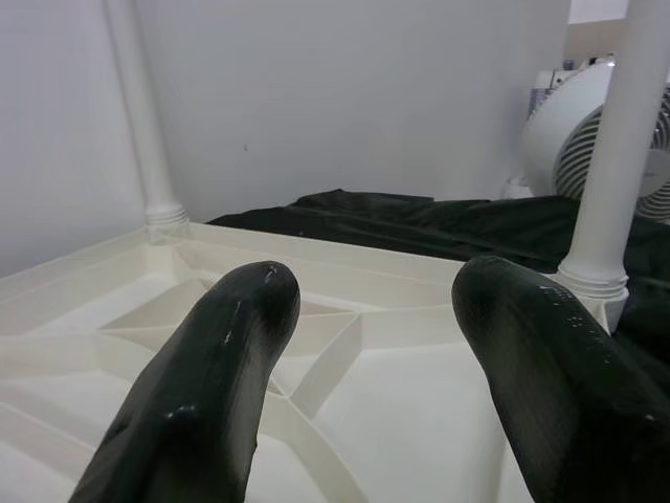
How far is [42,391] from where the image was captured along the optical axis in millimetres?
273

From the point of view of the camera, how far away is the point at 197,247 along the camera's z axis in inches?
17.63

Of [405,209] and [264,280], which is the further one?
[405,209]

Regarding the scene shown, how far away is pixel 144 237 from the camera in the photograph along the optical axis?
0.472 m

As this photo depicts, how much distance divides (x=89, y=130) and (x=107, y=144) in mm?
20

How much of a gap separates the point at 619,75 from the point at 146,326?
38.8 centimetres

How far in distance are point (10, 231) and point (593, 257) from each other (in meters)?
0.507

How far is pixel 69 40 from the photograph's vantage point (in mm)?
409

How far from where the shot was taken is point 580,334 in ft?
0.210

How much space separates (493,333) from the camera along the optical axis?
0.275ft

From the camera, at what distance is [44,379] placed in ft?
0.933

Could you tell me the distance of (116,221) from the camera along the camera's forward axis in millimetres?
468

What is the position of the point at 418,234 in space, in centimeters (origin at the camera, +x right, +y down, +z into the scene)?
(9.6, -1.7, 51.8)

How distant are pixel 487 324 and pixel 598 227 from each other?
28.5cm

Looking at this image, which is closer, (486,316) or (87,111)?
(486,316)

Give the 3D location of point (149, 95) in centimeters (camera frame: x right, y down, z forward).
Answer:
(-20.2, -16.2, 45.3)

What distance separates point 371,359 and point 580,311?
0.236 m

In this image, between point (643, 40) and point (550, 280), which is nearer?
point (550, 280)

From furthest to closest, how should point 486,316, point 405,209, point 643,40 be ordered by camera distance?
1. point 405,209
2. point 643,40
3. point 486,316

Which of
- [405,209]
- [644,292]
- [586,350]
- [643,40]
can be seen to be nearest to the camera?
[586,350]

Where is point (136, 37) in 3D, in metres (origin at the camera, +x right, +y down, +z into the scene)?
(-0.200, -0.209, 0.421)

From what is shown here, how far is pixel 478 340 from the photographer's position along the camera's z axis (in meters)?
0.092

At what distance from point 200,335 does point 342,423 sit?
0.653 feet
